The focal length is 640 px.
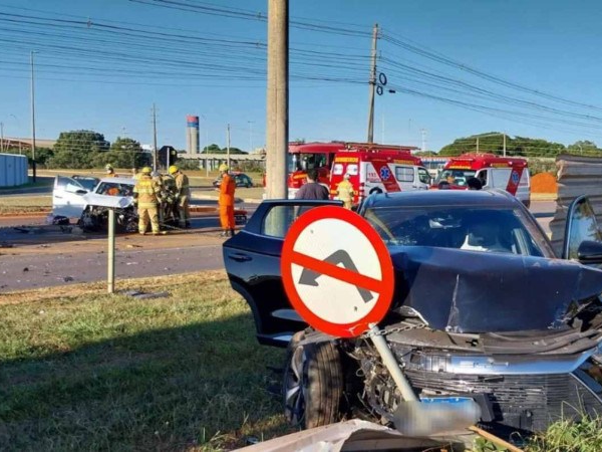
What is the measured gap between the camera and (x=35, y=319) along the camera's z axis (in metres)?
6.61

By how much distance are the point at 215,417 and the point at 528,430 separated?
6.55 feet

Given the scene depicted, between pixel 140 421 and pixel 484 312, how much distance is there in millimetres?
2241

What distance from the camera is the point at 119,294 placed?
26.8ft

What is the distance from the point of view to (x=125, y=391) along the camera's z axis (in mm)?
4569

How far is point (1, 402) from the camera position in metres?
4.30

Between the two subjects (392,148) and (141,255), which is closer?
(141,255)

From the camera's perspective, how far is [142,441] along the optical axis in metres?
3.70

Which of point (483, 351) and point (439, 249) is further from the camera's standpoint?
point (439, 249)

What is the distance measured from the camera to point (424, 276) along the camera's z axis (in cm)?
317

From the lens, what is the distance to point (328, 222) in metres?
2.97

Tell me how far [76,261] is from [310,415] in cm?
971

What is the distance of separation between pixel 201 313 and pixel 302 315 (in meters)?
4.18

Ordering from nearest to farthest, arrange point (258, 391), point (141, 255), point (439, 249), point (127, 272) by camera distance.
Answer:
point (439, 249)
point (258, 391)
point (127, 272)
point (141, 255)

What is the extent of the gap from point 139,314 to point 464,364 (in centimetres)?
481

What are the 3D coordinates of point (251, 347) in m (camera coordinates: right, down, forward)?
(-0.45, 1.09, 5.73)

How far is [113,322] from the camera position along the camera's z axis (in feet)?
21.5

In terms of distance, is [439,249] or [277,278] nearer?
[439,249]

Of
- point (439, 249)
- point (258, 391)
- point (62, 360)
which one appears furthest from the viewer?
point (62, 360)

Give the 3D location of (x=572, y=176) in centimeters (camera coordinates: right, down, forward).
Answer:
(314, -58, 729)

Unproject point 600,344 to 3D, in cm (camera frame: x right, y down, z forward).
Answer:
(146, 57, 306)

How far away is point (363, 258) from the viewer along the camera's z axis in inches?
114

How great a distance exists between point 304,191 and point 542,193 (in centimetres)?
4326
